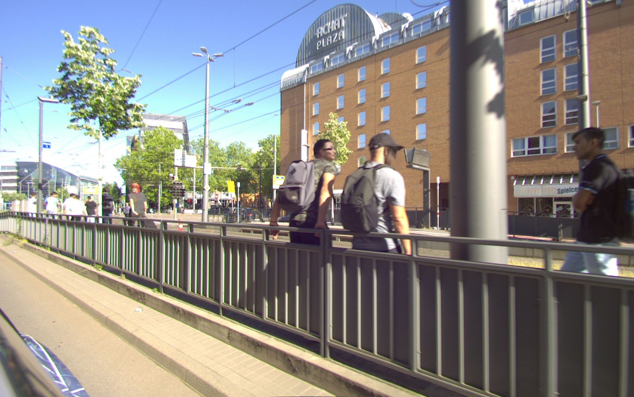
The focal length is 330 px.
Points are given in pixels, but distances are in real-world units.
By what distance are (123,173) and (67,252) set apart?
8236cm

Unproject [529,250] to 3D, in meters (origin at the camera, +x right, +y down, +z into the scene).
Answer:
(6.16, 1.47, 9.35)

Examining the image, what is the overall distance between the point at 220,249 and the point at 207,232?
917 centimetres

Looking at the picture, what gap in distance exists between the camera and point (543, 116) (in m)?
28.5

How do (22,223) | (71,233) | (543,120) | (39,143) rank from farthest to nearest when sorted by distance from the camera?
(543,120) → (22,223) → (39,143) → (71,233)

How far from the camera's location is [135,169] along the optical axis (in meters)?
75.3

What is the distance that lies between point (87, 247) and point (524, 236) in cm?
744

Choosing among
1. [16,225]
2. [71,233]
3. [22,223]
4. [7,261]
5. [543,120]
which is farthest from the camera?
[543,120]

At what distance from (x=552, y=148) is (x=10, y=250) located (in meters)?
35.4

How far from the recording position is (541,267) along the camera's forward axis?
25.6 ft

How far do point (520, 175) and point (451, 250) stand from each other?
24.4m

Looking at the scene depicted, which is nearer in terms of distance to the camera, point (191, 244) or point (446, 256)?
point (446, 256)

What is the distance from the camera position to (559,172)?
91.9 feet

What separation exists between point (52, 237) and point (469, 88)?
33.7ft

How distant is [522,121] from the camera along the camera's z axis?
29281mm

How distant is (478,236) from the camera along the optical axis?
1809 millimetres

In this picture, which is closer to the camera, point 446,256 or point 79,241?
point 79,241

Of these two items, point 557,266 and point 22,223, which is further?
point 22,223

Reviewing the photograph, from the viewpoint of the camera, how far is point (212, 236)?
1704cm

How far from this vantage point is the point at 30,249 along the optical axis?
965 cm

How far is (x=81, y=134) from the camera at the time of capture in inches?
311

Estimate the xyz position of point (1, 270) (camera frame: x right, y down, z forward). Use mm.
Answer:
(-7282, 1667, 7714)

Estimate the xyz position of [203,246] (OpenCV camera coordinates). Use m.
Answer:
(-4.00, 1.75, 12.19)
